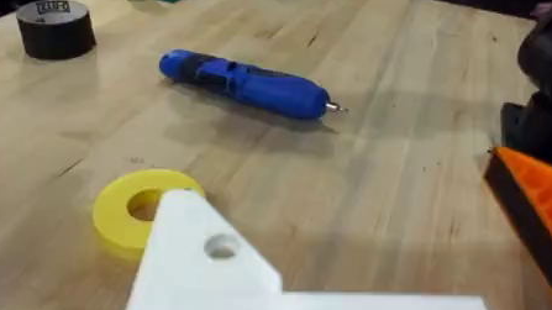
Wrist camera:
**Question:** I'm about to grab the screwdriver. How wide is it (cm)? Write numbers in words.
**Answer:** four centimetres

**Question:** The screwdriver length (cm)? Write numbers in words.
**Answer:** twenty-two centimetres

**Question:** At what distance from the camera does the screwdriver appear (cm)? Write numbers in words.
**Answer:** forty-nine centimetres

